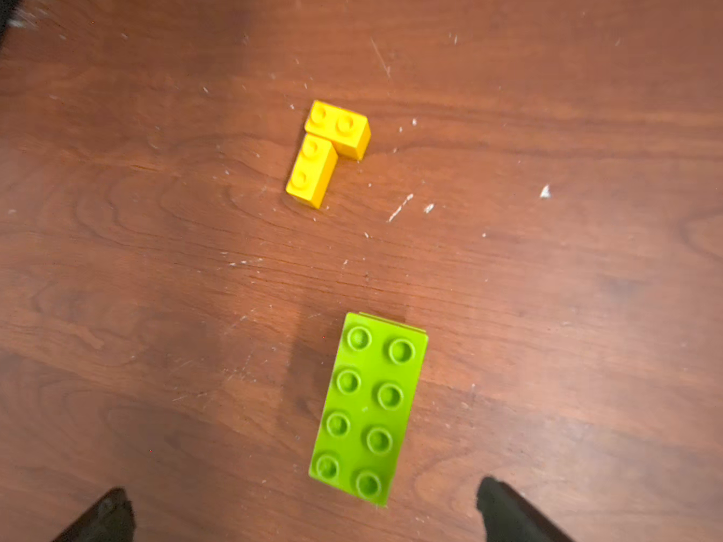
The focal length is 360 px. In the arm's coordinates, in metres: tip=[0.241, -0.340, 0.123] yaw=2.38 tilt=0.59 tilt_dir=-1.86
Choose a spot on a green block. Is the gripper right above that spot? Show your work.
Green block: at (368, 405)
Going straight down, the gripper lands at: (344, 440)
Gap right in the image ≈ 0.010 m
Gap up in the image ≈ 0.013 m
Image right, in the arm's axes = (cos(yaw), sin(yaw)) = (cos(2.38), sin(2.38)) = (-0.724, 0.690)
Image up, in the arm's axes = (-sin(yaw), cos(yaw)) = (-0.690, -0.724)
Move = gap right × image right + gap up × image up = 0.010 × (-0.724, 0.690) + 0.013 × (-0.690, -0.724) = (-0.016, -0.003) m
New position = tip + move = (0.241, -0.340) + (-0.016, -0.003) = (0.225, -0.343) m
Distance to move = √((-0.016)² + (-0.003)²) = 0.016 m
Lined up (within 0.02 m)? 0.016 < 0.02, so yes
